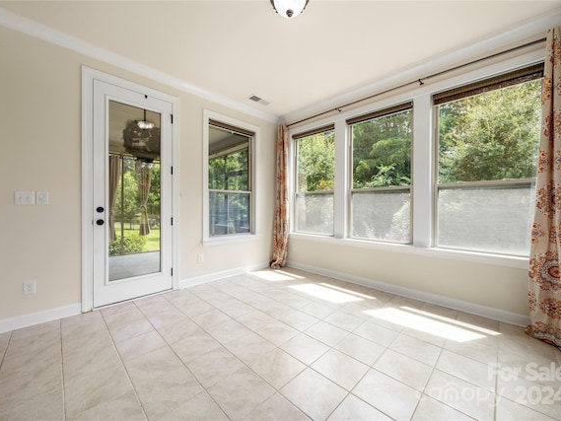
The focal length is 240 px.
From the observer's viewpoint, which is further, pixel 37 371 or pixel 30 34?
pixel 30 34

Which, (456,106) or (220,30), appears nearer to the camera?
(220,30)

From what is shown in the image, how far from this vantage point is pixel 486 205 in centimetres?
261

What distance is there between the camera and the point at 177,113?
3198 mm

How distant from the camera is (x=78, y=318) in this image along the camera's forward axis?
2.35 meters

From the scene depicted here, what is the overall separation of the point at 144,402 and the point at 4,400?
32.0 inches

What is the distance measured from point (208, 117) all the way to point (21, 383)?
3258mm

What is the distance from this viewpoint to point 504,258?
244 cm

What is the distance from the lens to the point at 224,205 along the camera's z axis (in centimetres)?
392

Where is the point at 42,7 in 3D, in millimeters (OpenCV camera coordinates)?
(-2006, -1712, 1990)

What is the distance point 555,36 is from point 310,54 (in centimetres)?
209

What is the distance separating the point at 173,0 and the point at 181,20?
0.21m

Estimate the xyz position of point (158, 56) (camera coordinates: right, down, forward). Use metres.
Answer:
(-1.37, -1.72, 2.67)

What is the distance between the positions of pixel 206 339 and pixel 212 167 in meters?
2.43

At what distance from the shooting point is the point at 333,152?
3.92 meters

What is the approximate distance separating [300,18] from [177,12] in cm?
106

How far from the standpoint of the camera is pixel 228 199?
3967 millimetres

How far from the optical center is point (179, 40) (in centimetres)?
241

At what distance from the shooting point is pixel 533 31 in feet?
7.43

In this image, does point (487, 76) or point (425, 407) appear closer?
point (425, 407)

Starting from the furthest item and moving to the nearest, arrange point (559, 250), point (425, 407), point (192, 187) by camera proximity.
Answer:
1. point (192, 187)
2. point (559, 250)
3. point (425, 407)

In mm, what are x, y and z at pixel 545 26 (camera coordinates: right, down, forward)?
(2344, -1634, 2221)

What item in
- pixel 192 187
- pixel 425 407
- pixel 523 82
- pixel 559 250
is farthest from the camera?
pixel 192 187
